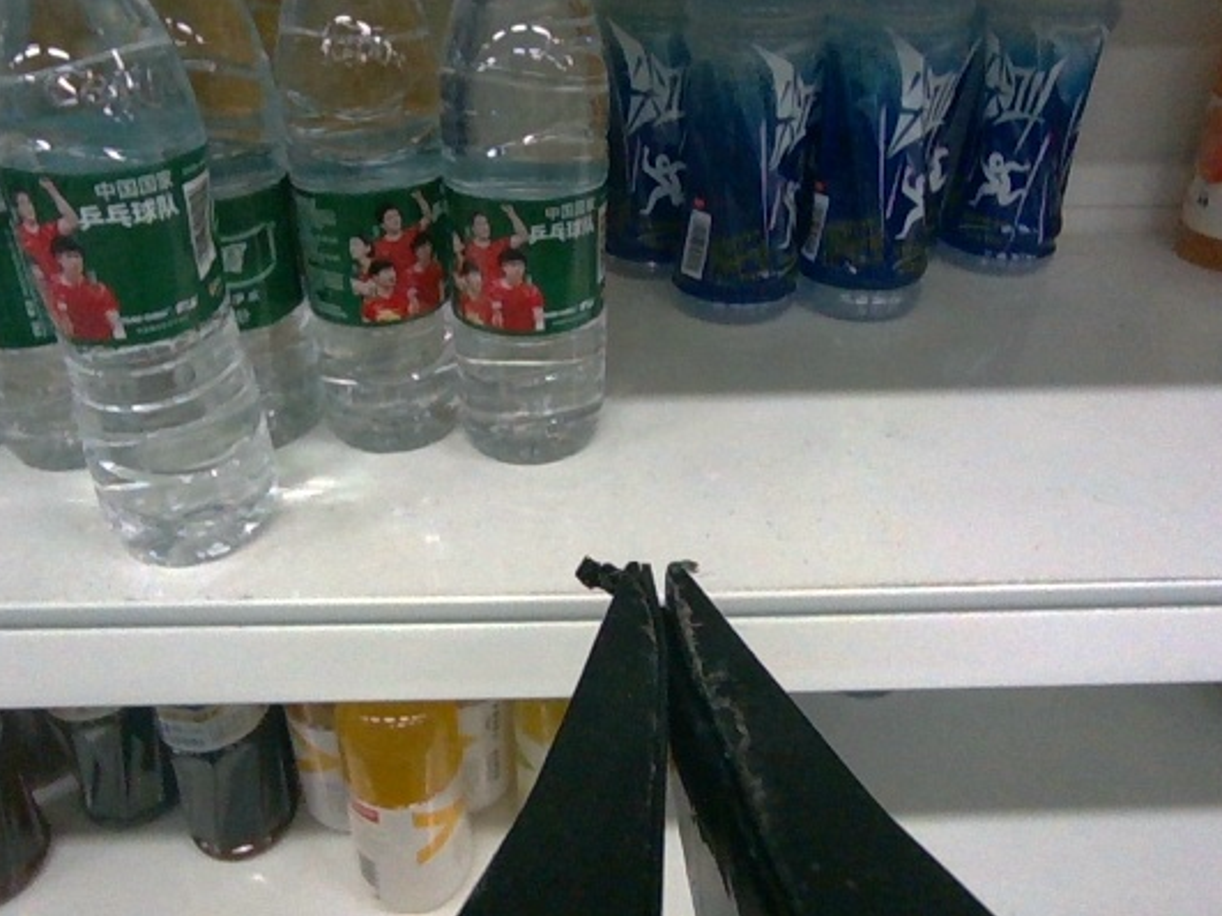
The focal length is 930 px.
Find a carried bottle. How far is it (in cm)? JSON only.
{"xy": [93, 123], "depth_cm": 25.6}
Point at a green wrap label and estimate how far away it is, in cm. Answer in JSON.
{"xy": [528, 256], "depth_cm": 33.4}
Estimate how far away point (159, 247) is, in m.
0.27
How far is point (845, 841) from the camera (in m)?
0.06
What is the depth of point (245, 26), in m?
0.33
